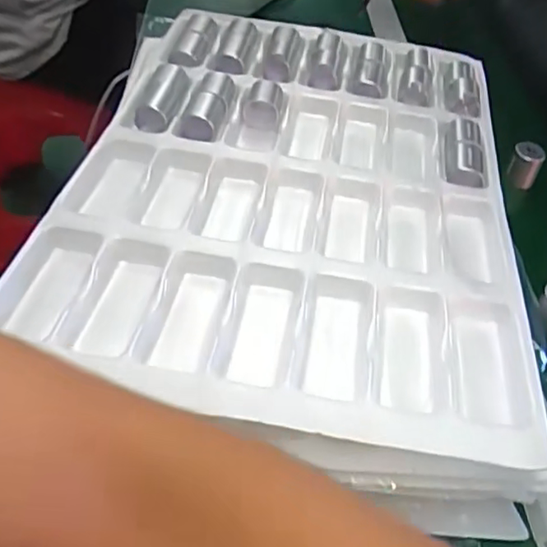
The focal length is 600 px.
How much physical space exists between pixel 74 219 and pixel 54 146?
45.60 inches

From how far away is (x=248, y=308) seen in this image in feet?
1.310

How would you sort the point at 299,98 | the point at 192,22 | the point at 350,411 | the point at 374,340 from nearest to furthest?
the point at 350,411 → the point at 374,340 → the point at 299,98 → the point at 192,22

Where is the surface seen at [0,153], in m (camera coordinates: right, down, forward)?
(-0.615, -0.273, 1.376)

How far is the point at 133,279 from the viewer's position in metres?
0.407

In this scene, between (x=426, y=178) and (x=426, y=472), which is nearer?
(x=426, y=472)

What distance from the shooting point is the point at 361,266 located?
1.296 ft

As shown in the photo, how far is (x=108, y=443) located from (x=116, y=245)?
215 millimetres

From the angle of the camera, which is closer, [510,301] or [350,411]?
[350,411]

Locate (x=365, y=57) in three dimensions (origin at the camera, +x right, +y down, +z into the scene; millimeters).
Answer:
(89, -208, 567)

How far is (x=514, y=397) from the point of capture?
32.6 cm

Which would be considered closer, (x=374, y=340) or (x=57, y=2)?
(x=374, y=340)

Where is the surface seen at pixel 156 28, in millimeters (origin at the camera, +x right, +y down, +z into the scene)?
(-119, -252, 614)

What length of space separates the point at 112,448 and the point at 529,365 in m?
0.243

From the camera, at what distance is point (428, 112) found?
0.539 meters

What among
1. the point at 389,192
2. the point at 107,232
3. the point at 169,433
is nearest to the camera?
the point at 169,433

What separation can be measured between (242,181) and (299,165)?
0.047 metres

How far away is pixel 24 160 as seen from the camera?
4.807 ft

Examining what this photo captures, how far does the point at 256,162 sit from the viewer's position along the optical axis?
0.467 m

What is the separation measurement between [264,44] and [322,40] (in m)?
0.058

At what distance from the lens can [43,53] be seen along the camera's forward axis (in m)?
0.953

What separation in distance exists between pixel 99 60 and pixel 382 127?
0.759 m

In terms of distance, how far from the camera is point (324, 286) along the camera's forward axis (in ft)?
1.287
